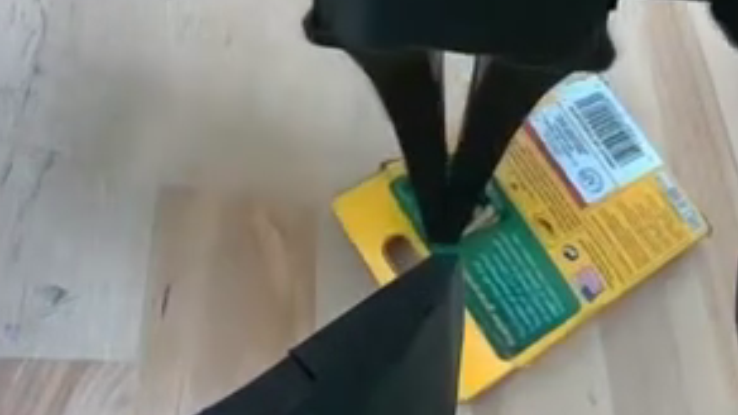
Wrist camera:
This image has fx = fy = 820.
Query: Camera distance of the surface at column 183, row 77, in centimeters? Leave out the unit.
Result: 25.7
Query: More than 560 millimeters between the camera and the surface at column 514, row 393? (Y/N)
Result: N
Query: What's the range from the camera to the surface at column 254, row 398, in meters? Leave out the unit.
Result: 0.070
